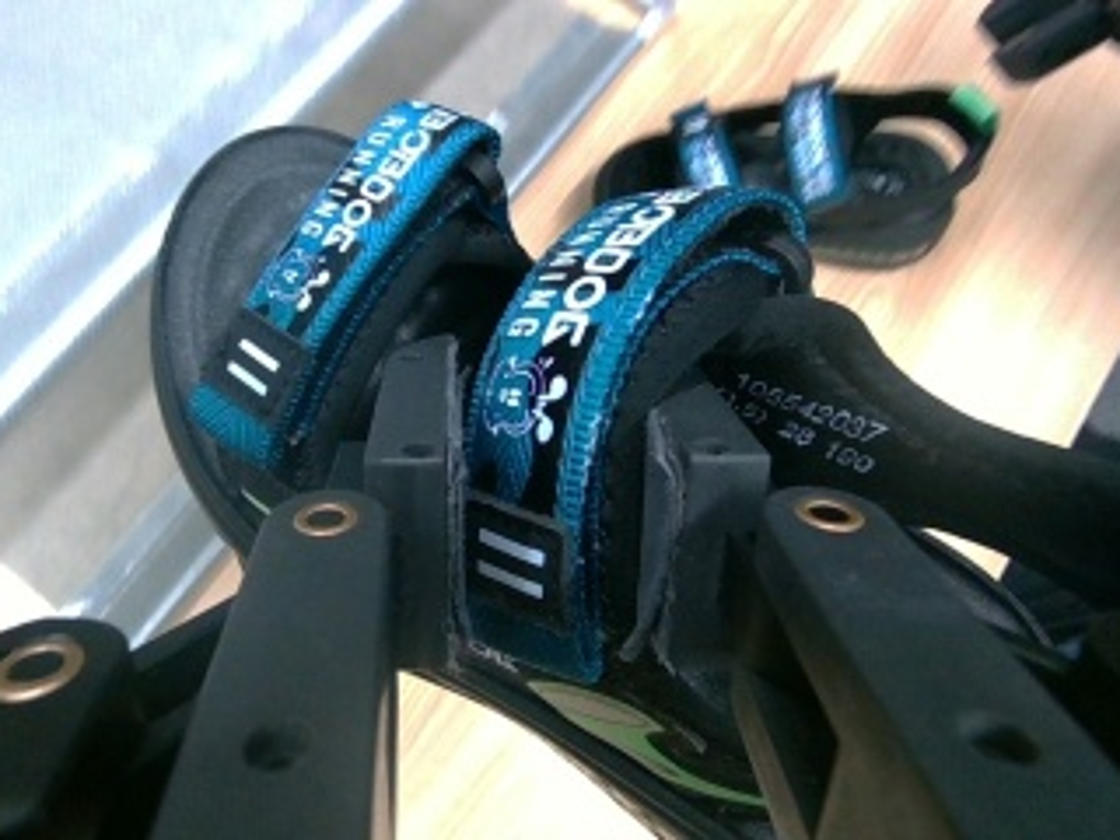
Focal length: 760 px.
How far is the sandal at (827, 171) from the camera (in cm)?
34.2
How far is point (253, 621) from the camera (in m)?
0.065
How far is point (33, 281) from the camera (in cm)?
36.9
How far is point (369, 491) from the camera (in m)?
0.085
